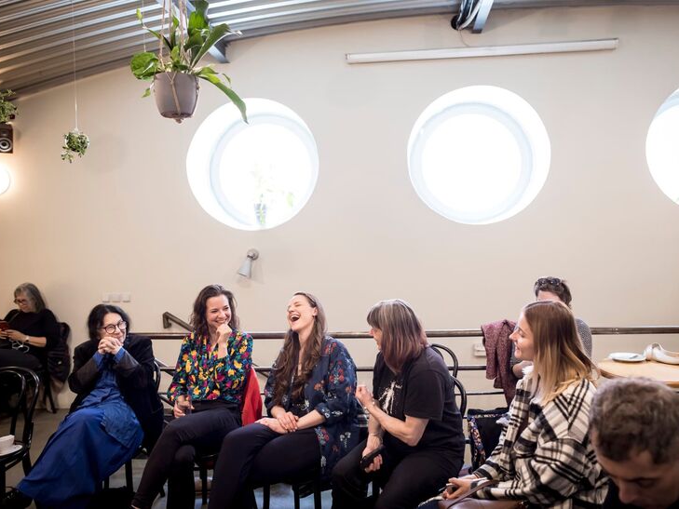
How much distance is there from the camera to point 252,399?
2.81 meters

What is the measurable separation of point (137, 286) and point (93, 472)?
2.56 metres

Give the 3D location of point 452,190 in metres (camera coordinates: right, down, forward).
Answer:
(1.09, -0.62, 5.03)

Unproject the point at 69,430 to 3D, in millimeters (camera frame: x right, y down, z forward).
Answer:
(-1345, 878, 2645)

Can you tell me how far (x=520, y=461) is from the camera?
1.77 metres

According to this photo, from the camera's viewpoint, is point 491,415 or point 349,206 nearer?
point 491,415

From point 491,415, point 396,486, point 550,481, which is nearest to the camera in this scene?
point 550,481

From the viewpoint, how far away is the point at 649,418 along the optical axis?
3.64ft

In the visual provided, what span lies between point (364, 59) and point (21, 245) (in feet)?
12.3

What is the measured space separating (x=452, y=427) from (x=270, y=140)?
375 cm

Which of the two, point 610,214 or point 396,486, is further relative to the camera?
point 610,214

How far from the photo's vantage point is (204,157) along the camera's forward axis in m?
5.18

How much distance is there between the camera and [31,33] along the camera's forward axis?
13.5ft

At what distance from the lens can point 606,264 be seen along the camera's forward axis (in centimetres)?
440

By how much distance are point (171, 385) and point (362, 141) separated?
2.67 m

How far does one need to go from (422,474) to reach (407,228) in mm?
2695

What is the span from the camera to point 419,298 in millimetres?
4585

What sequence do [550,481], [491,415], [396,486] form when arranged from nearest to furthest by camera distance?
[550,481], [396,486], [491,415]

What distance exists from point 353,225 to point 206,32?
2346 mm

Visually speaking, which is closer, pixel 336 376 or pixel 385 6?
pixel 336 376

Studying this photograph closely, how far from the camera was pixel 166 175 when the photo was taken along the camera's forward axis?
490 centimetres

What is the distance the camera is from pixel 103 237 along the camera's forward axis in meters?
5.03

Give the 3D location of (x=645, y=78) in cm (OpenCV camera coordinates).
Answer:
(259, -149, 435)
